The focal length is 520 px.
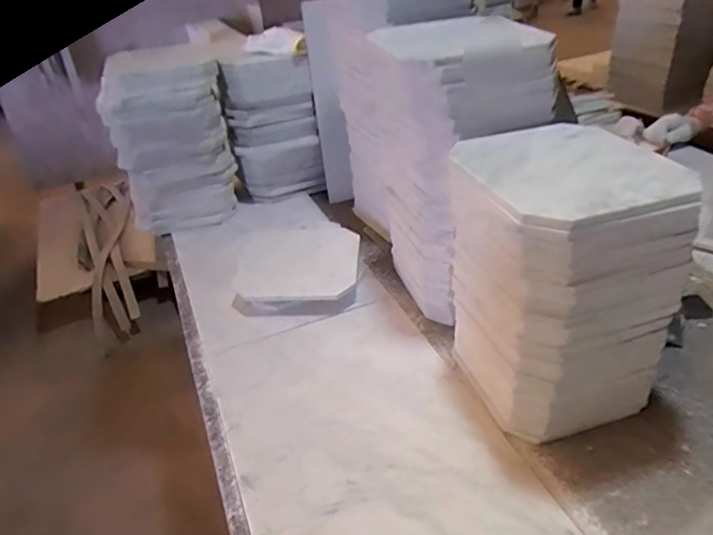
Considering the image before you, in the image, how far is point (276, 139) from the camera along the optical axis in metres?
1.097

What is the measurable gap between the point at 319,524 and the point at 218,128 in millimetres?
785

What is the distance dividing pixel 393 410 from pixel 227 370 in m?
0.251

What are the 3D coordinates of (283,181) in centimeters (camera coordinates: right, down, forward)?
(-16.2, -19.2, 115.0)

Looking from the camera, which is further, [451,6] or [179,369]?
[179,369]

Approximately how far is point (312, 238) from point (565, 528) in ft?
1.941

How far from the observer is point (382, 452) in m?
0.603

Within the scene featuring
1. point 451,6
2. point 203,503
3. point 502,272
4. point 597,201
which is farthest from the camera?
point 203,503

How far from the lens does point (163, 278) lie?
2142 millimetres

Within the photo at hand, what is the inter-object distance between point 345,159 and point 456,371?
54.5 centimetres

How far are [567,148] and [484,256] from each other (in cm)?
15.4

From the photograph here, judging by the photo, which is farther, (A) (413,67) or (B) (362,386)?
(B) (362,386)

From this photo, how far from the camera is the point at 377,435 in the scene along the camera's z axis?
2.033 ft

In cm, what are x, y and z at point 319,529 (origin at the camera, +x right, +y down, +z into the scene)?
(-3.9, 27.4, 53.9)

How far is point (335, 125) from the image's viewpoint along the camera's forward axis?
1.043 metres

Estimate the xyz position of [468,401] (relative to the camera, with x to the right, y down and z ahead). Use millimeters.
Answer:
(144, 172, 661)

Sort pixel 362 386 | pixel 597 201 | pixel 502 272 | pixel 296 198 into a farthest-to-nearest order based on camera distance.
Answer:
pixel 296 198
pixel 362 386
pixel 502 272
pixel 597 201

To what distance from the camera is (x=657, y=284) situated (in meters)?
0.510

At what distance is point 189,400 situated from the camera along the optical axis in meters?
1.545

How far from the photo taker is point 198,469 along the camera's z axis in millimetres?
1508

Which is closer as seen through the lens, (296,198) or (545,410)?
(545,410)

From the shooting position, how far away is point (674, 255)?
50.2cm

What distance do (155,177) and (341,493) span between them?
74.9cm
